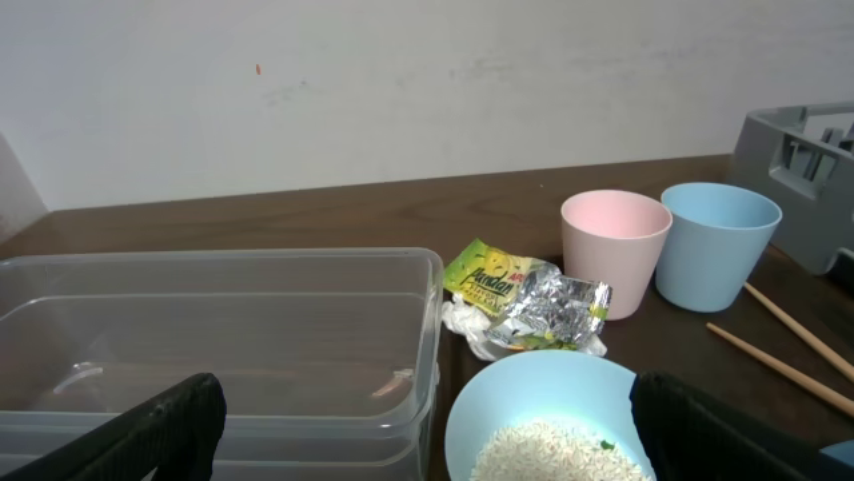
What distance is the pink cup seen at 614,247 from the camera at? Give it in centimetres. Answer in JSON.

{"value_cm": 29.0}

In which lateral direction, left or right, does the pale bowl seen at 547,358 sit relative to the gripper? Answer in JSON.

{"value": "right"}

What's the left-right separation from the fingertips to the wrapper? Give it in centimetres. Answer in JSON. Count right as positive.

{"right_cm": 6.9}

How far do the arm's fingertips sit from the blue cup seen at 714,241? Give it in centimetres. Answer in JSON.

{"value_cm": 27.9}

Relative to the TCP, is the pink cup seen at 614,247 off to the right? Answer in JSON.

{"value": true}

